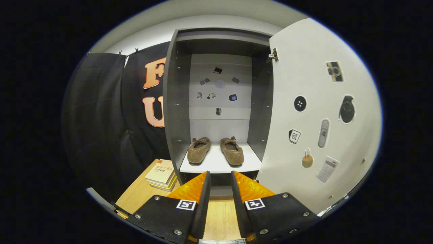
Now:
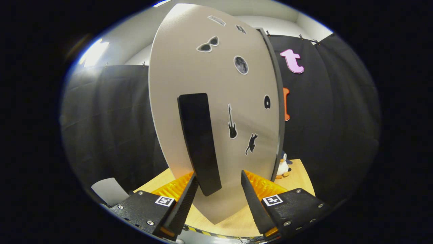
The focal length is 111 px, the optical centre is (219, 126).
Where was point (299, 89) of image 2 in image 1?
hidden
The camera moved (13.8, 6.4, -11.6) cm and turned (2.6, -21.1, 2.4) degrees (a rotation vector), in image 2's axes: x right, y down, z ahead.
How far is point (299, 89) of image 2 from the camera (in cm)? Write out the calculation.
Same point in image 1: hidden, so can't triangulate
Estimated depth ≈ 63.7 cm
